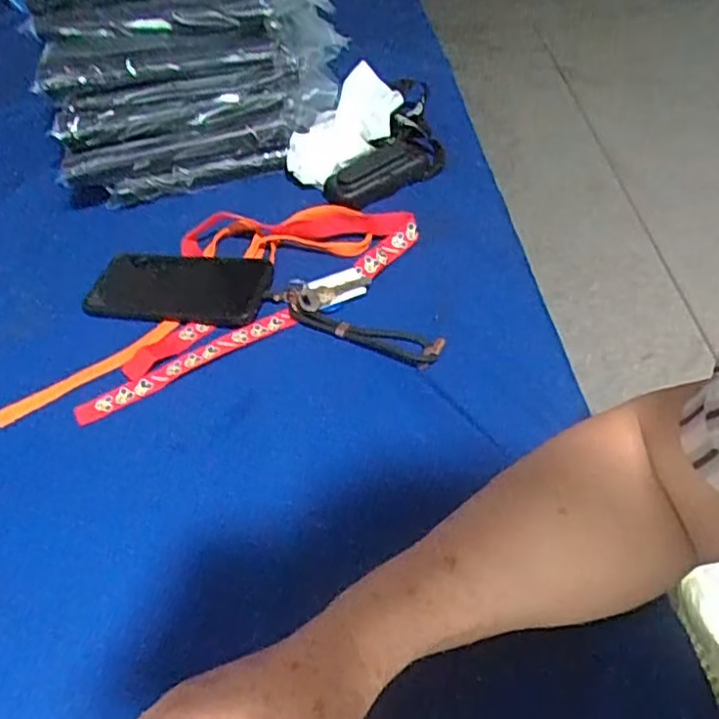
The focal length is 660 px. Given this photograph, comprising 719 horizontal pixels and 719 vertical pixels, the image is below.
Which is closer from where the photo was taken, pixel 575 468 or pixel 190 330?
pixel 575 468

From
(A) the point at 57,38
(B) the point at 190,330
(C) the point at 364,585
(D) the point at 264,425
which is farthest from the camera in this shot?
(A) the point at 57,38

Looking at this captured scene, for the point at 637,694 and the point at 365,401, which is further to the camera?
the point at 365,401

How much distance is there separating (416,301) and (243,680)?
13.96 inches

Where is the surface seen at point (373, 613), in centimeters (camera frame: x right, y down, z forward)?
(0.7, 11.9, 31.2)

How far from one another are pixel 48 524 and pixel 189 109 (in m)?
0.449

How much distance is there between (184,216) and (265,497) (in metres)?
0.385

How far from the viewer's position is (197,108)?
69.9 centimetres

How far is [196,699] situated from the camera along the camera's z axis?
27.8cm

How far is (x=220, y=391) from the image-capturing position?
1.731 ft

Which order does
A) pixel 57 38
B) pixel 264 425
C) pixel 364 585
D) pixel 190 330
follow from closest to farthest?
pixel 364 585 < pixel 264 425 < pixel 190 330 < pixel 57 38

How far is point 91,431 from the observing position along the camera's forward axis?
1.687ft

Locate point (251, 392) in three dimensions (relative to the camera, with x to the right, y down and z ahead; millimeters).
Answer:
(-85, 26, 523)

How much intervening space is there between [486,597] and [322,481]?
16.3 centimetres

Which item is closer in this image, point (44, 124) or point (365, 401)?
point (365, 401)

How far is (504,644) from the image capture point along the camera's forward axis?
36.4 cm

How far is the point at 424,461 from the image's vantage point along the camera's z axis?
0.474m

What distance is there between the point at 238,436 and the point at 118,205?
36.1 cm

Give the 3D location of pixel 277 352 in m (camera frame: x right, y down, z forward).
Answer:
(-0.068, -0.006, 0.549)

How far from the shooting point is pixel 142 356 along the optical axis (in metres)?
0.550

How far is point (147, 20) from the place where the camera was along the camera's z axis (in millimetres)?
652

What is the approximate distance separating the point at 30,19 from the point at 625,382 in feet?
4.327

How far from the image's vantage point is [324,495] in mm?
460
